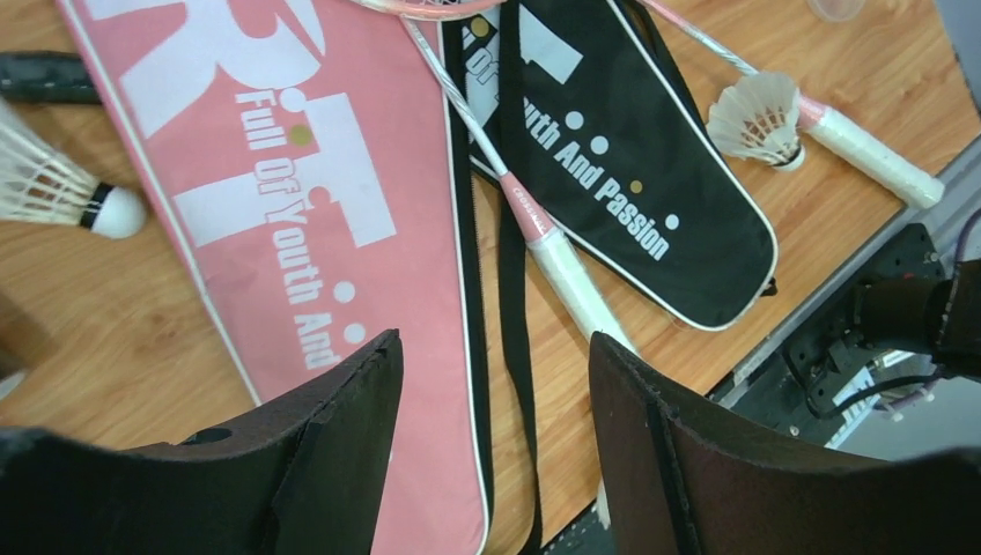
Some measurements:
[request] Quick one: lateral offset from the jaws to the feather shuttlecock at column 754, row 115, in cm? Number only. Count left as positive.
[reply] -18.9
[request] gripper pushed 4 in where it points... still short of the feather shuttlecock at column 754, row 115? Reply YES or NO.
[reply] YES.
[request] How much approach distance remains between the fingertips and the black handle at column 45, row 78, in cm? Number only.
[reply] 14.8
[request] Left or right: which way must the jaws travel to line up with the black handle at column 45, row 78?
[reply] left
